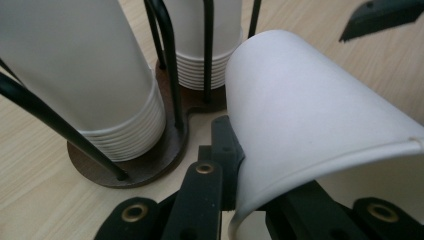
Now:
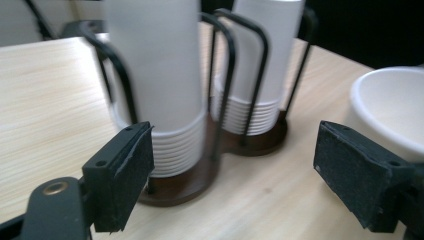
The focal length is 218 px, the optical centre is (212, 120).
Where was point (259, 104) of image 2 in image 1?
[213, 58]
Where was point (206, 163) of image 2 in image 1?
[173, 131]
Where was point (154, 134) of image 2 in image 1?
[105, 131]
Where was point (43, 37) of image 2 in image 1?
out of view
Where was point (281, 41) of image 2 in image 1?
out of view
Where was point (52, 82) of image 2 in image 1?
out of view
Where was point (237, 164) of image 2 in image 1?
[205, 122]
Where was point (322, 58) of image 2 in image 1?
out of view
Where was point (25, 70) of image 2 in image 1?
out of view
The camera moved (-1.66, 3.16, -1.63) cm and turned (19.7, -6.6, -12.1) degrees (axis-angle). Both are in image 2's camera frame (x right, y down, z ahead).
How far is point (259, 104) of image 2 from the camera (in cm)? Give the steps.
Match in image 1: (213, 58)
Lens distortion: small
Without the rotation = (213, 58) rotated by (-19.7, 6.6, 12.1) degrees = (243, 138)
Shift in y = 138 − 104 = 34 px
Pixels from centre = 138 − 120 = 18 px
Depth = (focal length × move down − pixels from centre × move ahead) / shift = (218 × 3.16 − 18 × (-1.63)) / 34 = (688.88 − (-29.34)) / 34 = 718.22 / 34 = 21.1 cm
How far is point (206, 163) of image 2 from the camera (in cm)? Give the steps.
Match in image 1: (173, 131)
Lens distortion: small
Without the rotation = (173, 131) rotated by (-19.7, 6.6, 12.1) degrees = (187, 203)
Shift in y = 203 − 163 = 40 px
Pixels from centre = 203 − 120 = 83 px
Depth = (focal length × move down − pixels from centre × move ahead) / shift = (218 × 3.16 − 83 × (-1.63)) / 40 = (688.88 − (-135.29)) / 40 = 824.17 / 40 = 20.6 cm
